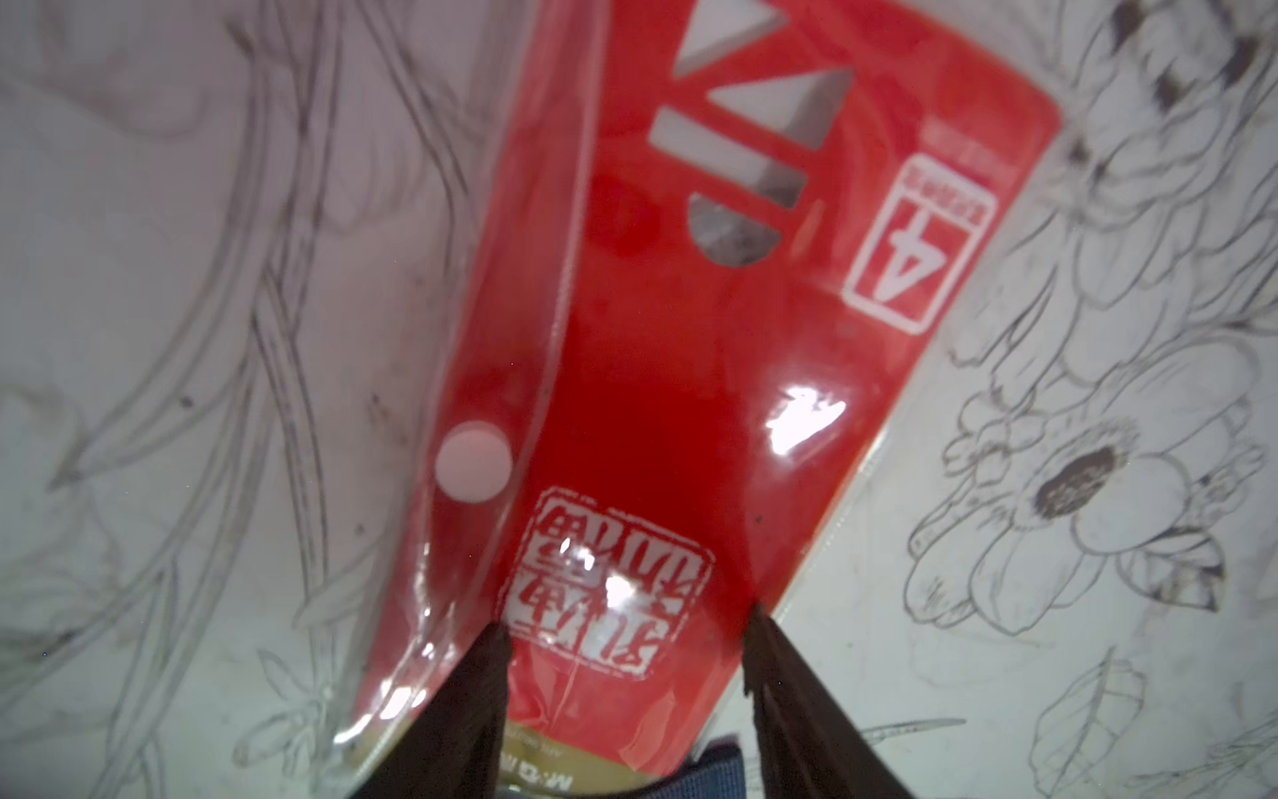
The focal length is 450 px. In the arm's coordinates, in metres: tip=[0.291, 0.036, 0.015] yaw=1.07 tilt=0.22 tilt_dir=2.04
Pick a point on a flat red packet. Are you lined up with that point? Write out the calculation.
Flat red packet: pixel (691, 347)
Going straight down, the gripper lands at: (621, 644)
Offset right in the image ≈ 0.013 m
Offset up in the image ≈ 0.059 m
Image right, in the arm's axes = (cos(yaw), sin(yaw)) = (cos(1.07), sin(1.07)) = (0.480, 0.877)
Image up, in the arm's axes = (-sin(yaw), cos(yaw)) = (-0.877, 0.480)
Move = offset right × image right + offset up × image up = 0.013 × (0.480, 0.877) + 0.059 × (-0.877, 0.480) = (-0.046, 0.040) m
Goal = tip + move = (0.291, 0.036) + (-0.046, 0.040) = (0.245, 0.076) m
Length of the move = √((-0.046)² + 0.040²) = 0.061 m
Lined up (within 0.02 m)? 0.061 ≥ 0.02, so no
